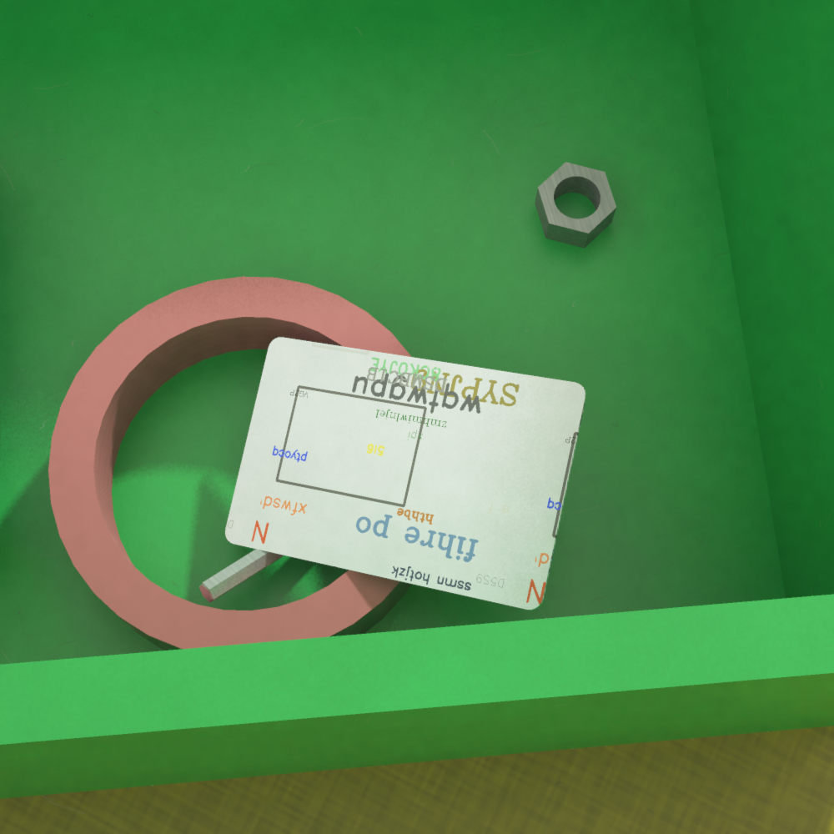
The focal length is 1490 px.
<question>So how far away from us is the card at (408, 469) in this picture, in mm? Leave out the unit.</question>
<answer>360</answer>
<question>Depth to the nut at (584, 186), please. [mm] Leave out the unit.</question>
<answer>414</answer>
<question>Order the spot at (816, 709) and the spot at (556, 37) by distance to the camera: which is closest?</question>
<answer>spot at (816, 709)</answer>
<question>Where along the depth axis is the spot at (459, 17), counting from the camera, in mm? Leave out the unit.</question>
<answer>436</answer>
